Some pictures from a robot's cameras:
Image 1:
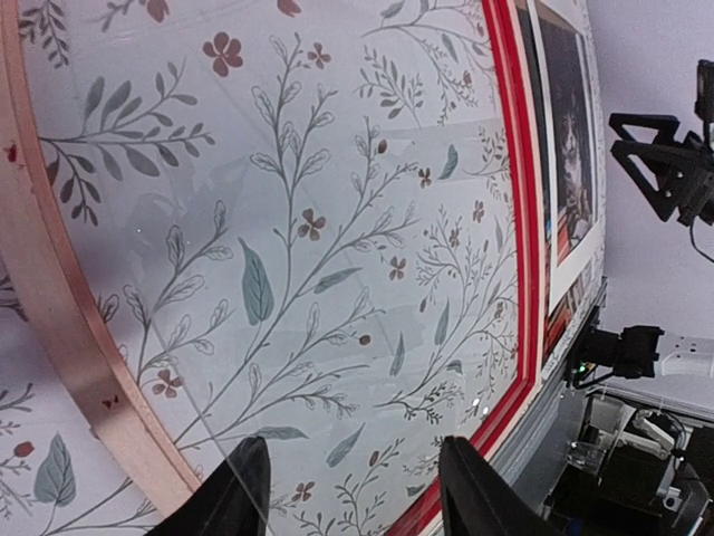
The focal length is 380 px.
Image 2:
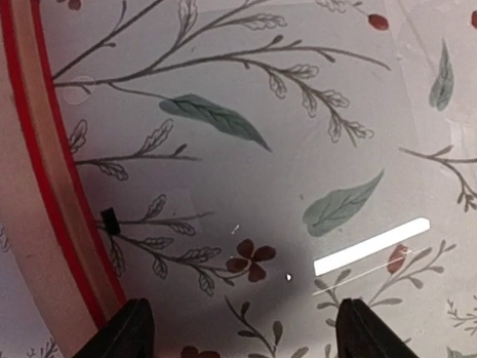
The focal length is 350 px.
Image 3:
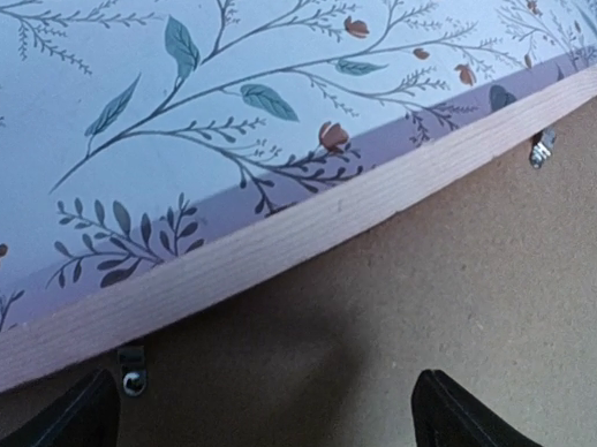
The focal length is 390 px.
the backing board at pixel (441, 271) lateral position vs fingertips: 2 inches right.
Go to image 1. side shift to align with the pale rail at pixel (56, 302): 3 inches left.
